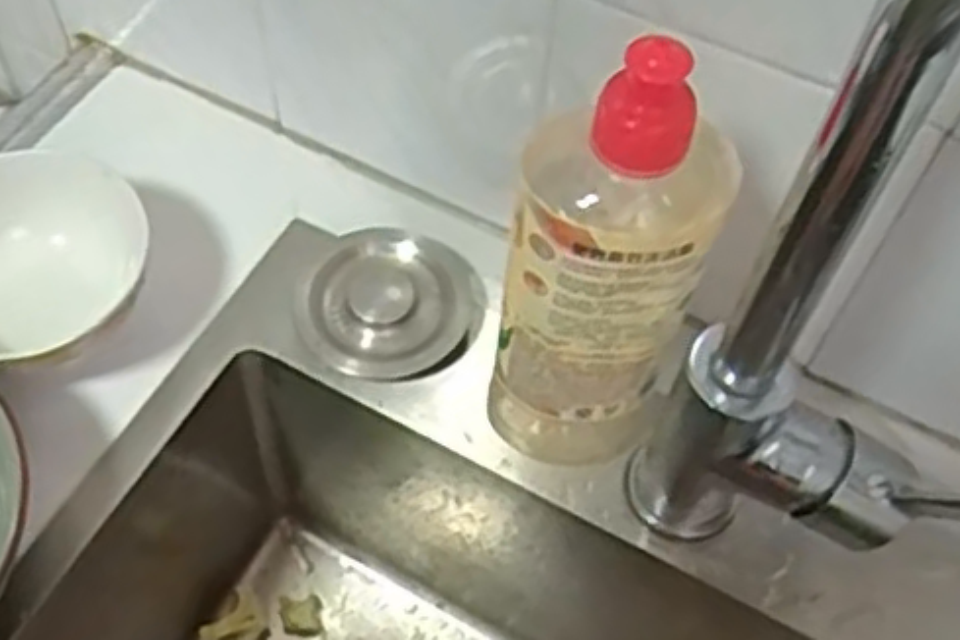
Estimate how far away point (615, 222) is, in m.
0.38
